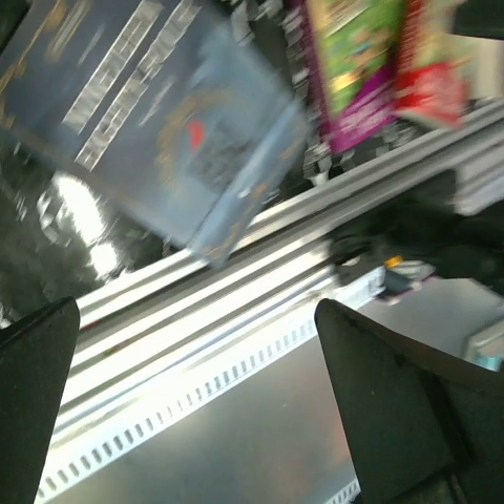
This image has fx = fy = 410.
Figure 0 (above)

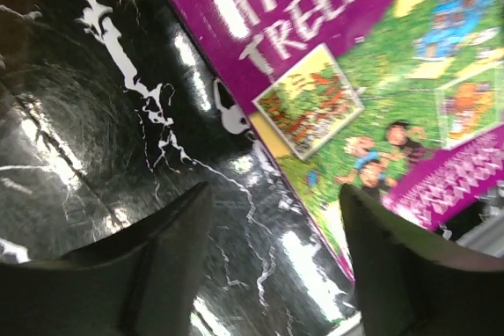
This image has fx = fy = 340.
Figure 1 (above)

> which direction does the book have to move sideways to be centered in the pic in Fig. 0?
Right.
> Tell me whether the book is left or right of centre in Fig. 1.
Right.
